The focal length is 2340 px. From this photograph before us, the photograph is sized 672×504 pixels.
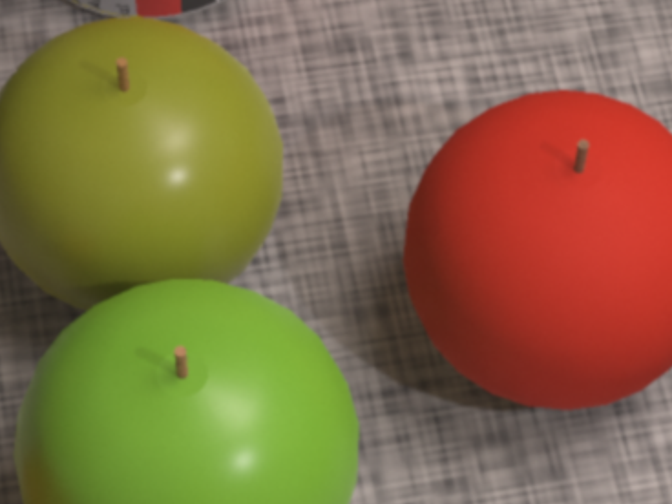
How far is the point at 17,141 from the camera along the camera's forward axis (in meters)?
0.55

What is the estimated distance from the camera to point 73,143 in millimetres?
545

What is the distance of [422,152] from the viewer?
623 mm

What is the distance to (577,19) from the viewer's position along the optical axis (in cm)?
64.7

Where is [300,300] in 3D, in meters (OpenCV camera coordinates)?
(-0.009, 0.012, 0.599)

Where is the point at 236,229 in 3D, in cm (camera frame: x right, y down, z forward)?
(-2.4, -0.5, 55.8)

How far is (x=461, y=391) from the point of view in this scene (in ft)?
1.92

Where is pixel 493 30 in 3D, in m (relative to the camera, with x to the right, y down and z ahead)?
(0.044, -0.061, 0.645)

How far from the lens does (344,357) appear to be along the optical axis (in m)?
0.59

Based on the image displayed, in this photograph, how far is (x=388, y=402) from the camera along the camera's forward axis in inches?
23.01

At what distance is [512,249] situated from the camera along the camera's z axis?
531mm

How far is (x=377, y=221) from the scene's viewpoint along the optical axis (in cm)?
61.2
